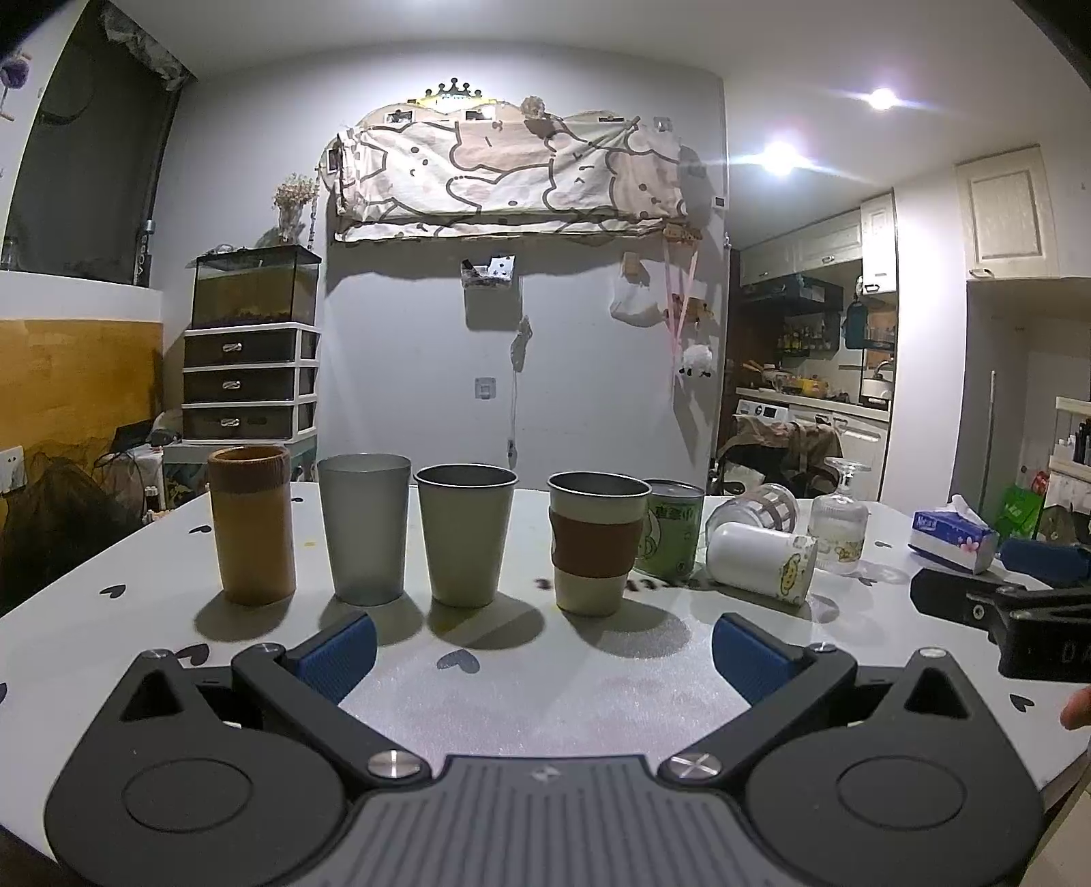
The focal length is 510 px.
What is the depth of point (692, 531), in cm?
47.1
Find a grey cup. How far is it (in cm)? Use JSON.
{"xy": [365, 529], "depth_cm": 36.7}
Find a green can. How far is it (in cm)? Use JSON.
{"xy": [670, 529], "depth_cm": 46.6}
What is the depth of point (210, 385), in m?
1.015
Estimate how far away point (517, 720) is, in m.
0.266
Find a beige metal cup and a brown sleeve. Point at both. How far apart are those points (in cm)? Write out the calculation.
Beige metal cup: at (466, 536), depth ≈ 37.4 cm
Brown sleeve: at (597, 543), depth ≈ 37.1 cm
Gap across the image ≈ 9.7 cm
Depth gap = 37.4 − 37.1 = 0.3 cm
Distance = √(gap across the image² + depth gap²) = √(9.7² + 0.3²) = 9.7 cm
